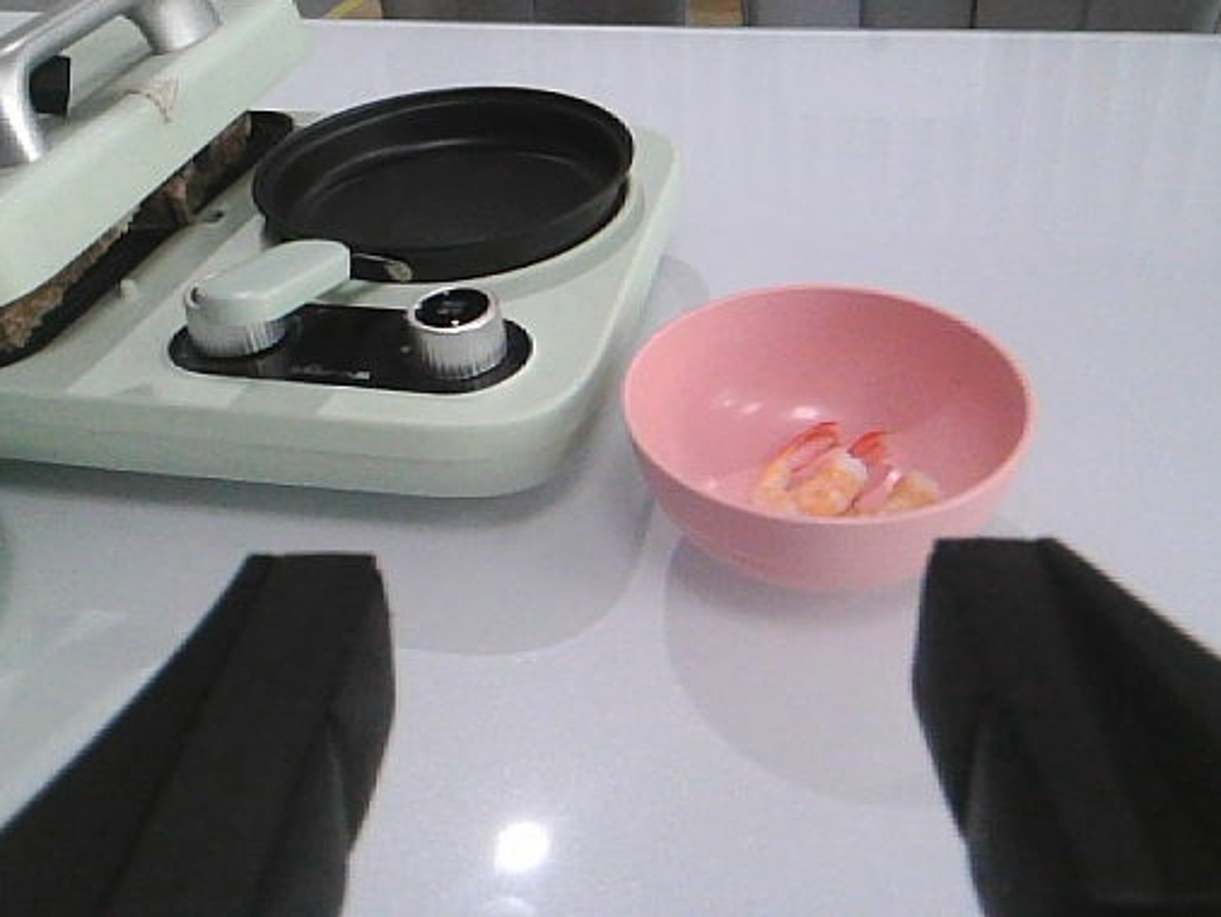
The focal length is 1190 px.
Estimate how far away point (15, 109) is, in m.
0.418
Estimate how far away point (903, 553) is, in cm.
34.5
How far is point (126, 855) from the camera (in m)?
0.068
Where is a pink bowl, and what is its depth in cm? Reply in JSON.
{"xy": [763, 363], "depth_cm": 43.9}
